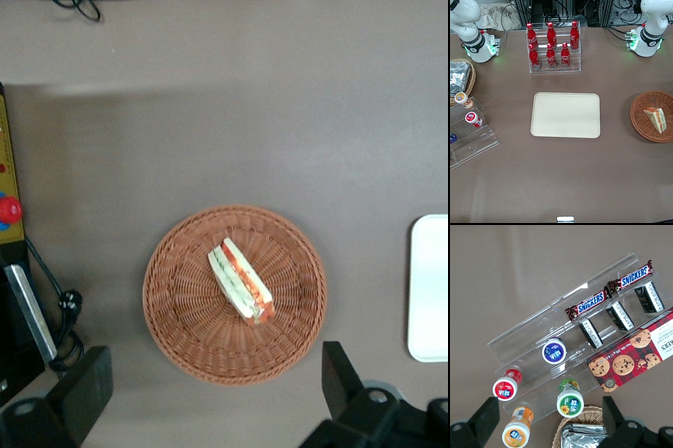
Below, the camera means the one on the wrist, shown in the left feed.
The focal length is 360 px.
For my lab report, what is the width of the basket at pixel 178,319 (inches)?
11.5 inches
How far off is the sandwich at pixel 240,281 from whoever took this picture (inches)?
21.1 inches
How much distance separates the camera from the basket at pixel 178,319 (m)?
0.613 meters
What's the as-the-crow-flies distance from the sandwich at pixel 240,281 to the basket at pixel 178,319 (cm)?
15.3 centimeters
